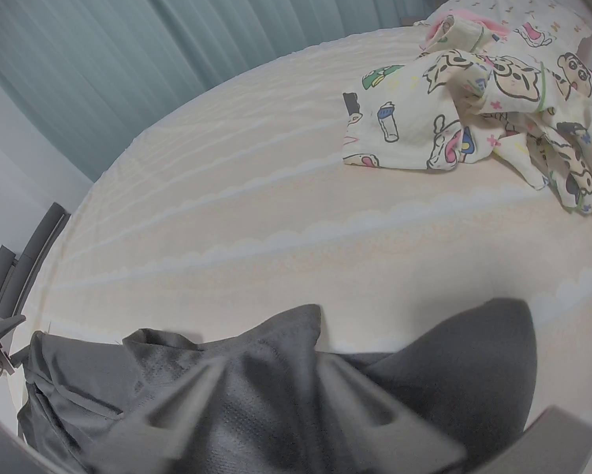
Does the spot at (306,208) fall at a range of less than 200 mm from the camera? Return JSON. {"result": true}
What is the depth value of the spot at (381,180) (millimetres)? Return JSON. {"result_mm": 147}
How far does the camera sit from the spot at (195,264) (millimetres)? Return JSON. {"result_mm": 155}
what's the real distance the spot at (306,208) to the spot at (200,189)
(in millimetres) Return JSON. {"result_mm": 143}
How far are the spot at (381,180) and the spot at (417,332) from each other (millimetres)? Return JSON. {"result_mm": 105}
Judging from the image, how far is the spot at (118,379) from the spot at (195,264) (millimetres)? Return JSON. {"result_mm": 107}
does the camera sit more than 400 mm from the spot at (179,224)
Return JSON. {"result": false}
